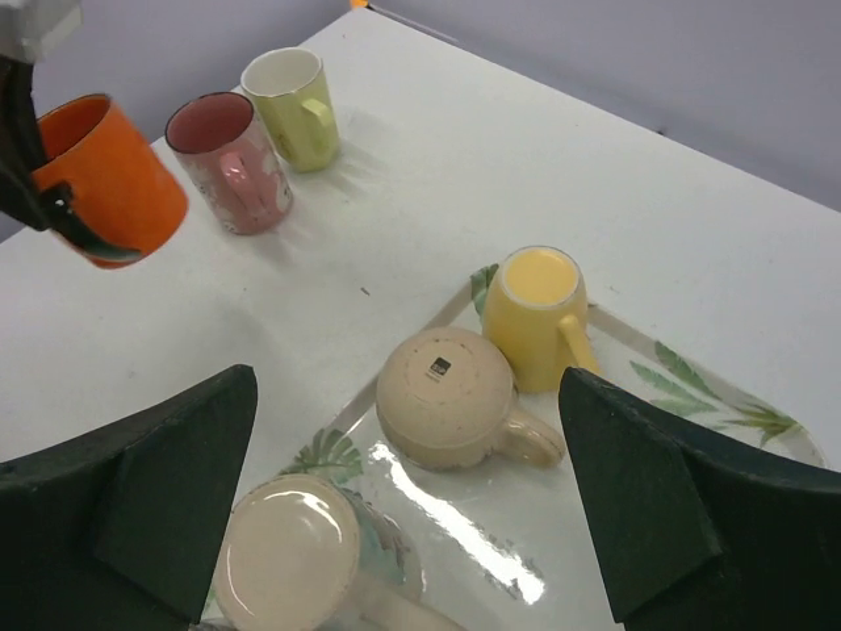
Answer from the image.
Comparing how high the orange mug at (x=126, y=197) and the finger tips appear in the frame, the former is higher.
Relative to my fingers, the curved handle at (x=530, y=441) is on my right.
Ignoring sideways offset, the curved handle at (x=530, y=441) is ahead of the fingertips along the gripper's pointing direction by 7 cm.
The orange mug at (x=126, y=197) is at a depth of 32 cm.
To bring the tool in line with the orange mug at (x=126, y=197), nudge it left.
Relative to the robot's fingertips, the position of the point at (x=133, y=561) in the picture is lower.
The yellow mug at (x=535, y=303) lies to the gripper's right.
